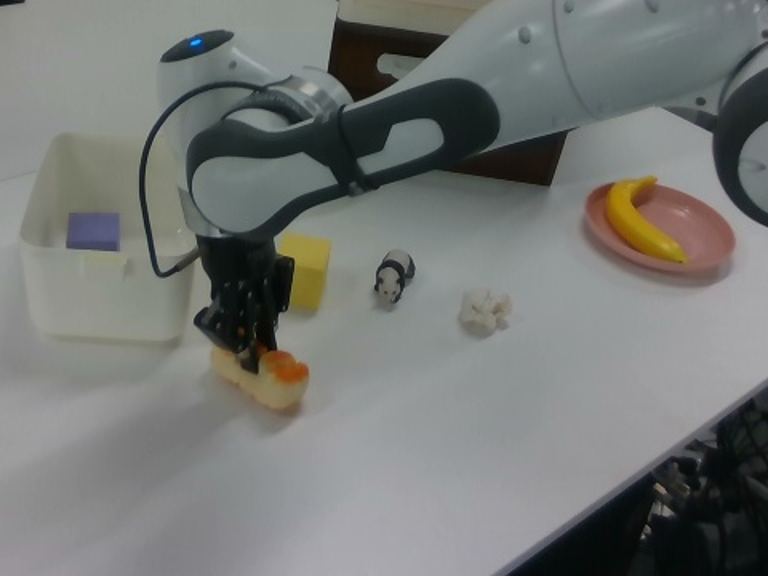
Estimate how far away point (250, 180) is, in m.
0.727
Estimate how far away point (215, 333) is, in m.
0.931
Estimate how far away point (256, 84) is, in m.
0.817
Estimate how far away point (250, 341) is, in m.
0.978
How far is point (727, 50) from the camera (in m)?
0.596
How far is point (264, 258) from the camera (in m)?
0.926
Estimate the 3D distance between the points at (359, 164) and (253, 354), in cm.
35.7
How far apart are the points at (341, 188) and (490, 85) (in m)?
0.131
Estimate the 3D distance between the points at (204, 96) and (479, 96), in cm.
26.2
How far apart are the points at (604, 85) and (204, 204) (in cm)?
30.3
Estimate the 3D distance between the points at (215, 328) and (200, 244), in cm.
8.3
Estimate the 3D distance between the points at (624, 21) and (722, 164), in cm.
10.6
